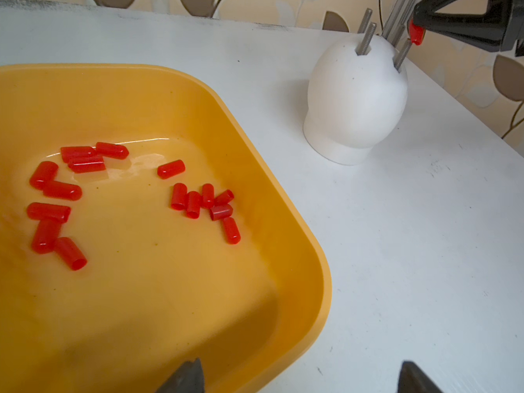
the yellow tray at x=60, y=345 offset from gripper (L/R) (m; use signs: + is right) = -0.141
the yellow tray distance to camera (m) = 0.153
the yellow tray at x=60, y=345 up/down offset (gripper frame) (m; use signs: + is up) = -0.040
